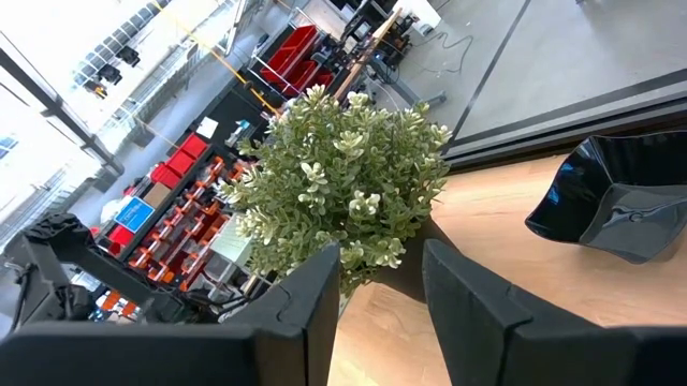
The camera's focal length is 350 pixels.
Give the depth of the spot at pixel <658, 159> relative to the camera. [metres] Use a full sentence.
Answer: The range from the camera to the spot at pixel <658, 159> is 0.230 metres.
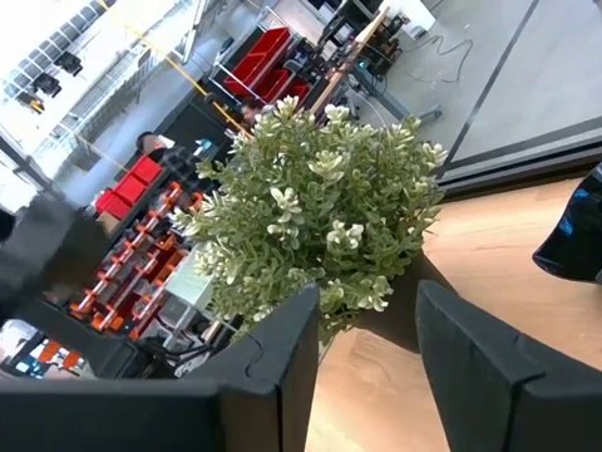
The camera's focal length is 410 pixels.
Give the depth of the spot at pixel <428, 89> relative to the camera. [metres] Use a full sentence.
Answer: The range from the camera to the spot at pixel <428, 89> is 3.255 metres.
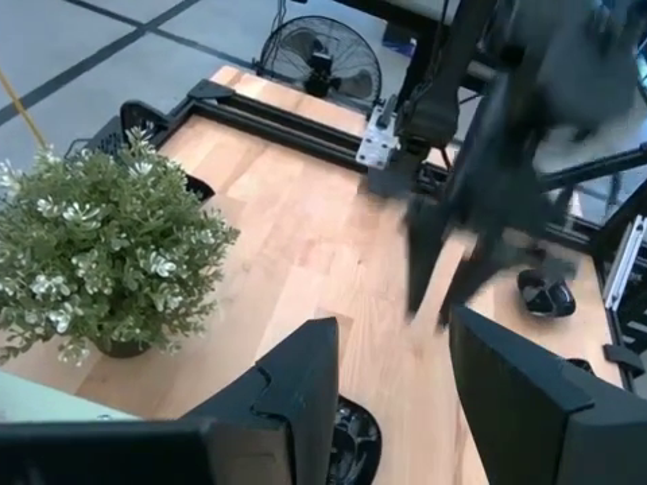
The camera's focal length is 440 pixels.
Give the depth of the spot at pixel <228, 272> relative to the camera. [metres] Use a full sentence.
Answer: The range from the camera to the spot at pixel <228, 272> is 0.540 metres.
